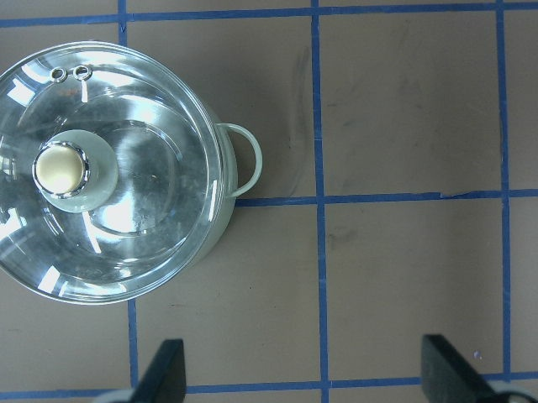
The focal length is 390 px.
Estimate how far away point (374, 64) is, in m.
0.489
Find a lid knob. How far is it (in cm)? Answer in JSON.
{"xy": [60, 165], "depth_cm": 29.7}
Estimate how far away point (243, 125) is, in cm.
49.0
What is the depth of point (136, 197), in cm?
44.9
